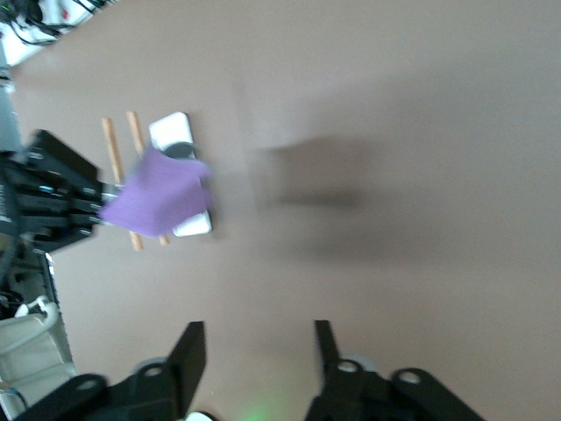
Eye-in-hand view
From what the wrist cam shows, up or down to be dead-on the purple towel at (164, 193)?
up
Does aligning the hand with the purple towel at (164, 193) involve moving right?
no
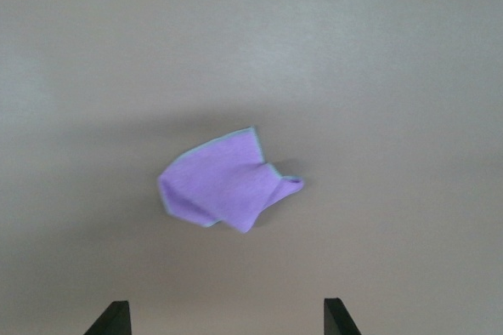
From what the wrist cam shows, up or down to be dead-on the purple towel at (223, 180)?
up
Does aligning the hand with the purple towel at (223, 180) involve moving right?
no
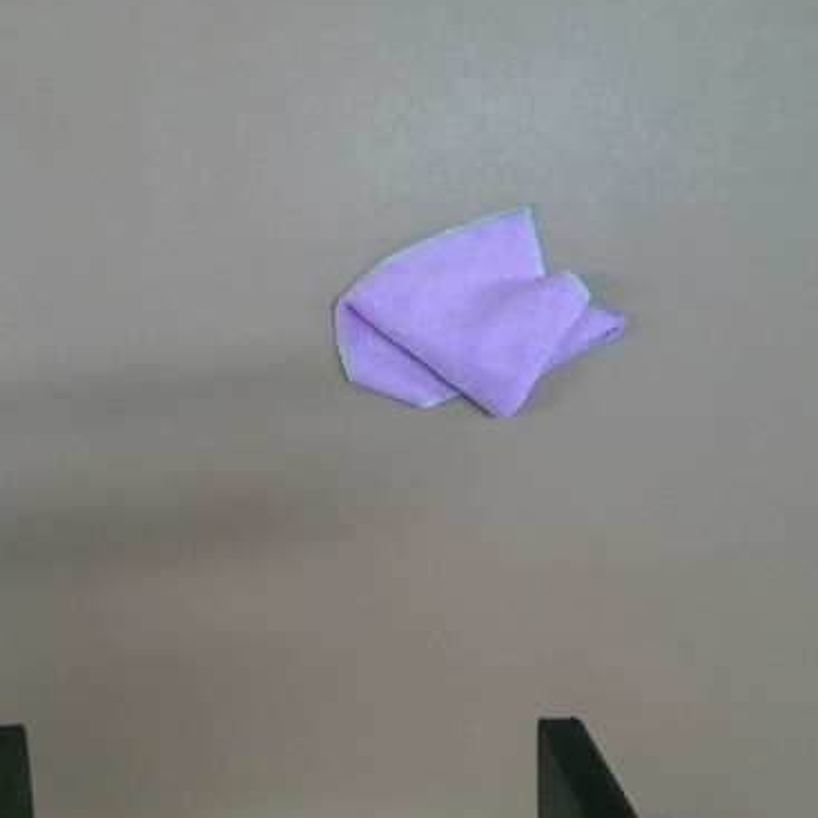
From what the wrist cam shows, up or down to be dead-on the purple towel at (460, 315)?
up
Does aligning the hand with the purple towel at (460, 315) involve moving right?
yes
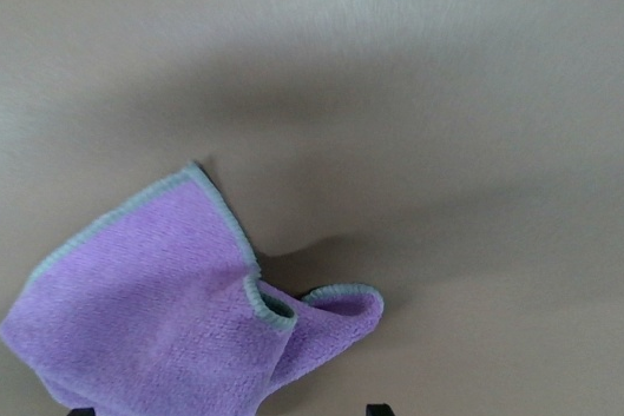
From what the wrist cam shows, up or down to be dead-on the purple towel at (149, 323)?
up
Does aligning the hand with the purple towel at (149, 323) involve moving right?
no
